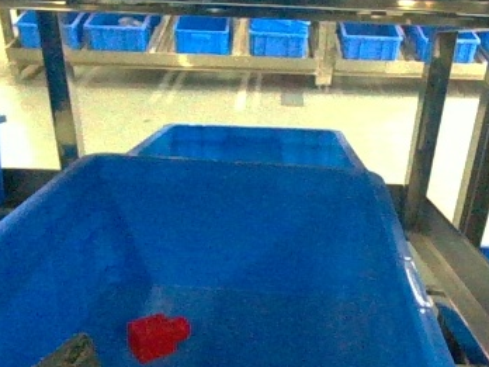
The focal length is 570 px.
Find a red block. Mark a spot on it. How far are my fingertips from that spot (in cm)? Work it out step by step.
Where the fingertips would meet: pixel (325, 359), depth ≈ 10.1 cm
Red block: pixel (158, 336), depth ≈ 56.2 cm
Forward = object depth − fingertip depth = 56.2 − 10.1 = 46.1 cm
Right of the fingertips ≈ -12.6 cm
Down from the fingertips ≈ 8.2 cm
Straight-line distance = √(forward² + right² + down²) = √(46.1² + (-12.6)² + 8.2²) = 48.5 cm
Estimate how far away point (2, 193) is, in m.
1.093
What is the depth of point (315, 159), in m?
1.062
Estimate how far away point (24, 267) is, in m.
0.466
